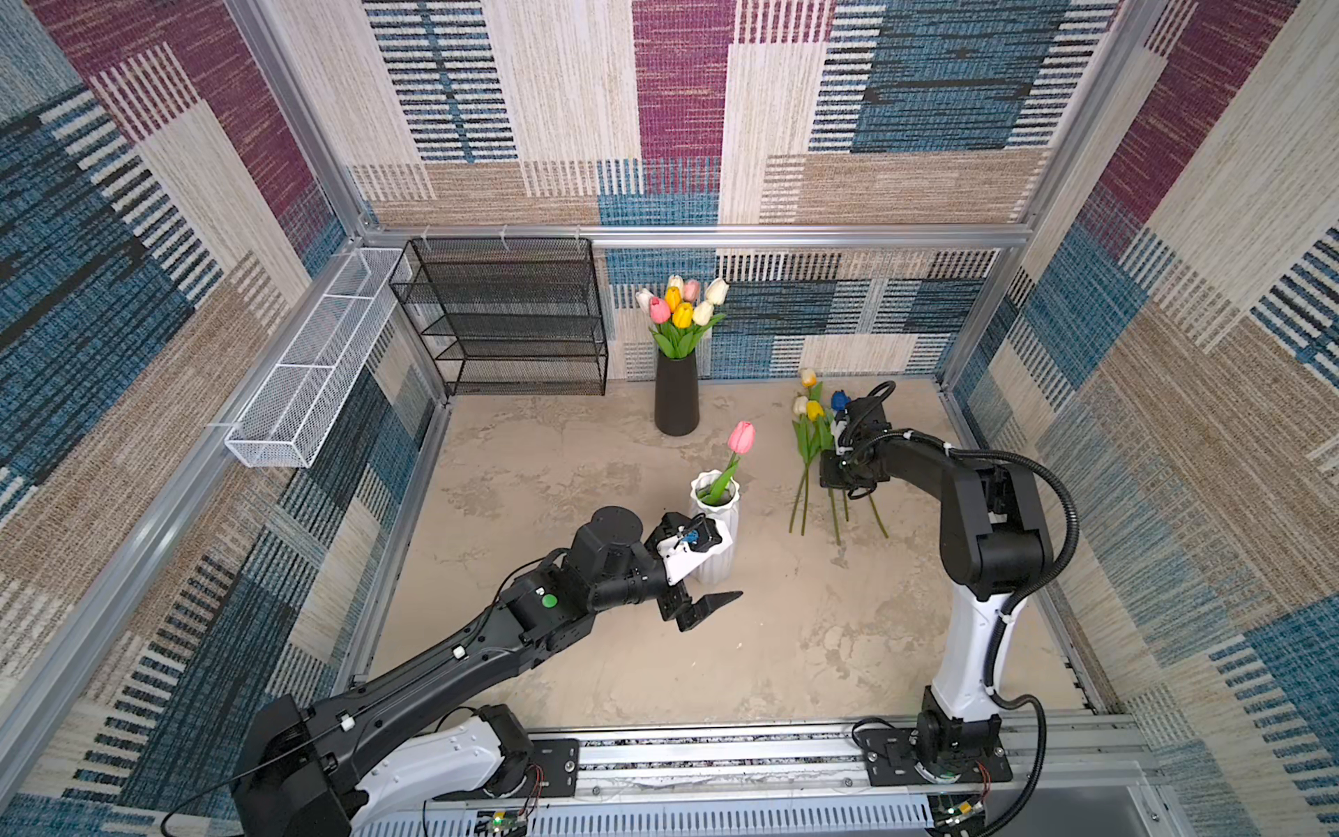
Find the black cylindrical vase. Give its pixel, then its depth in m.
(676, 402), 1.124 m
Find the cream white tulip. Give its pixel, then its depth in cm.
(717, 289), 92.8 cm
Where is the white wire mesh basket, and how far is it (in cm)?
(366, 293), 91.3 cm
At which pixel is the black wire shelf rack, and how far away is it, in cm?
(499, 317), 113.1 cm
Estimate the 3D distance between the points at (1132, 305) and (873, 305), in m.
0.452
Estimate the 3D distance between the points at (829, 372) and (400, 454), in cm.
98.1
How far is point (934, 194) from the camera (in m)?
0.948
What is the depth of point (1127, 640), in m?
0.799
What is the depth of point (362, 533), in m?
0.952
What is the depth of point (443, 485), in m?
1.067
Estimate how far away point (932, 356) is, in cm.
125.0
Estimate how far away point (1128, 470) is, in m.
0.787
